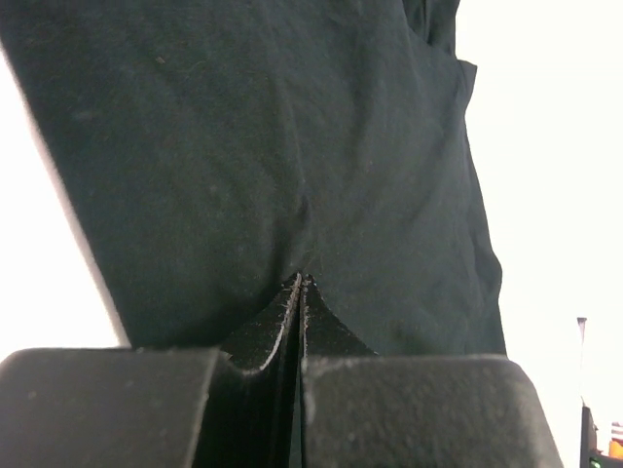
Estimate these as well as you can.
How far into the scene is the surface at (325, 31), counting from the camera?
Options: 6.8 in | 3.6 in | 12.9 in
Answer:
6.8 in
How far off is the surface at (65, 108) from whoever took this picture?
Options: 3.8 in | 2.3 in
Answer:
3.8 in
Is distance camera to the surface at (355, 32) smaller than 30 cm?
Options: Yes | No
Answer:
Yes
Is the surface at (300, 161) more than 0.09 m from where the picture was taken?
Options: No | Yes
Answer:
Yes
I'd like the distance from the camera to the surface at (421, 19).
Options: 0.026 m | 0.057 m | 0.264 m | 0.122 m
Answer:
0.264 m
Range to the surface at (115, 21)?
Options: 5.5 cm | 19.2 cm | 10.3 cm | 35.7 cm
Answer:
10.3 cm
